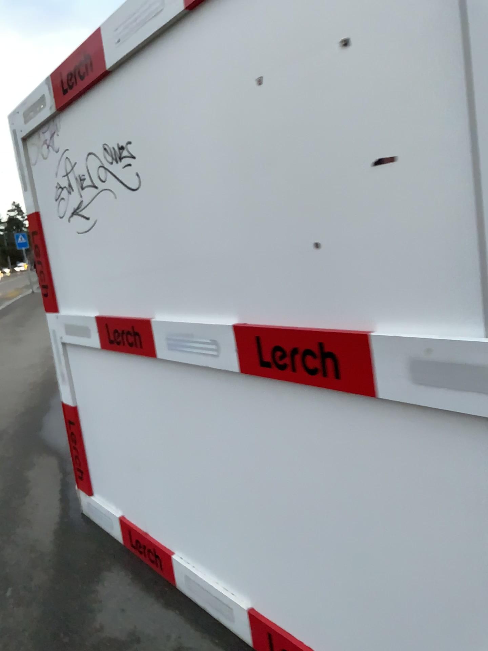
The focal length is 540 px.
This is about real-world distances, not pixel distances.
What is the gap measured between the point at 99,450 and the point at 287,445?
1.52m

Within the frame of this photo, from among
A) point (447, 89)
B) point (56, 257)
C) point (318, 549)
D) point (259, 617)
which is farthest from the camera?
point (56, 257)

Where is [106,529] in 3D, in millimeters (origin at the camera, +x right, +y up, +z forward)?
(-691, -1068, 2758)

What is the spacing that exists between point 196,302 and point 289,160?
0.62m

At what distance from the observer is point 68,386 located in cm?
283

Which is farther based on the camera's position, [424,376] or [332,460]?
[332,460]

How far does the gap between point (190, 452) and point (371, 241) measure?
3.78ft

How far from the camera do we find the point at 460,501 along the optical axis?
110cm

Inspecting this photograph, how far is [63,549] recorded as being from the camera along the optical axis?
2646 millimetres

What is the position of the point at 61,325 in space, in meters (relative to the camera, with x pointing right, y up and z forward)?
(-0.92, -0.04, 2.75)

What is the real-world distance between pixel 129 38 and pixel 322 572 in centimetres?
167

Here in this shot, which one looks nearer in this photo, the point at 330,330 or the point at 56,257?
the point at 330,330

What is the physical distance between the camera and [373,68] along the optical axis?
106 centimetres

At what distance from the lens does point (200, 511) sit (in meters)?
2.01

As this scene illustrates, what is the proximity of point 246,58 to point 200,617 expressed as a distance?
1911 millimetres

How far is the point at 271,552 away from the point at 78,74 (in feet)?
5.95

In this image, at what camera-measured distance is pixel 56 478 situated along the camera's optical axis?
3.51 meters

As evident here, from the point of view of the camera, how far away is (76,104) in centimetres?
213

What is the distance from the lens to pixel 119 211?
2.04 meters

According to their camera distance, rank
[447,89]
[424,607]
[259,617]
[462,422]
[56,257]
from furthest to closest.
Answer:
1. [56,257]
2. [259,617]
3. [424,607]
4. [462,422]
5. [447,89]

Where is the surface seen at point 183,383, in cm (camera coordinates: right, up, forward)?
(-21, -23, 192)

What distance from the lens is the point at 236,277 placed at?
60.8 inches

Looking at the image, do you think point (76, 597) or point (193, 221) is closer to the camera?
point (193, 221)
